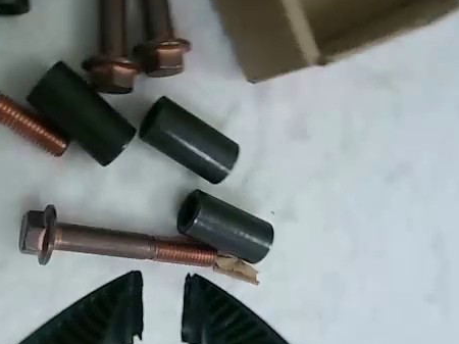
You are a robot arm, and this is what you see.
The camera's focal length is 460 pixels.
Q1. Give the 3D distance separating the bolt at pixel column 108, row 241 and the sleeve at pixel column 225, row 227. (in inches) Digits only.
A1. 1.8

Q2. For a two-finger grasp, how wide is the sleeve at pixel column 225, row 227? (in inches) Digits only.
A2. 0.7

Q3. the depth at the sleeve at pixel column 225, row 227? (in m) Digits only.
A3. 0.175

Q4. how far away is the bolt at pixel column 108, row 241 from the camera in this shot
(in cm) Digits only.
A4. 16.8

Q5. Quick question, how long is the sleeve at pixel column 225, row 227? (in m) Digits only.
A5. 0.039

